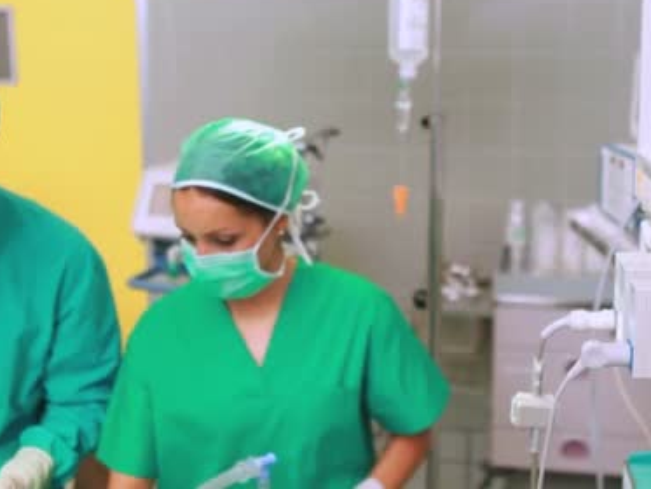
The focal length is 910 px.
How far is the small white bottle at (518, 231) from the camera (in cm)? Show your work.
Edge pixels: (516, 198), (516, 272)
Real size ≈ 22.7 cm
Apparent size = 272 - 198 = 74 px
Depth = focal length * real size / apparent size = 910 * 22.7 / 74 = 279.1 cm
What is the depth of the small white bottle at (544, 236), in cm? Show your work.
Edge pixels: (544, 200), (544, 272)
Real size ≈ 21.8 cm
Apparent size = 272 - 200 = 72 px
Depth = focal length * real size / apparent size = 910 * 21.8 / 72 = 275.5 cm
